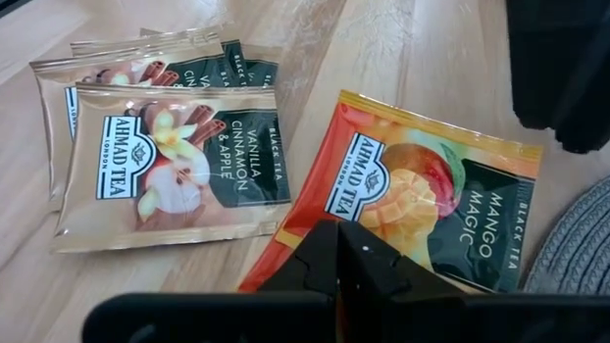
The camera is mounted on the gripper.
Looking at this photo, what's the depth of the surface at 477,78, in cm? Looks like 14.8 cm.
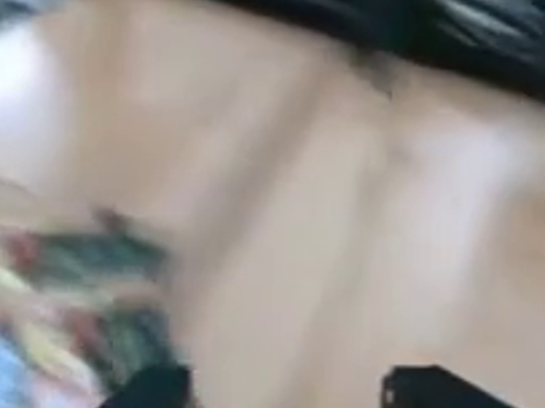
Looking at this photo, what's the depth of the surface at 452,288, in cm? Looks like 36.3 cm.
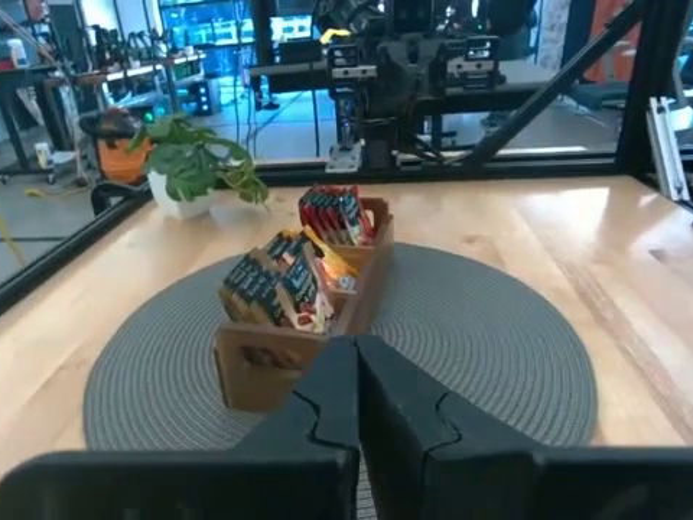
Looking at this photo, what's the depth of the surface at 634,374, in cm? Looks like 30.0 cm.
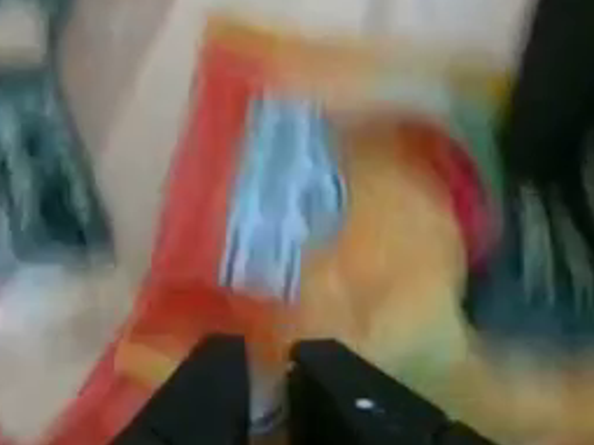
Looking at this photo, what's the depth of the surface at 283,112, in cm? Looks like 11.8 cm.
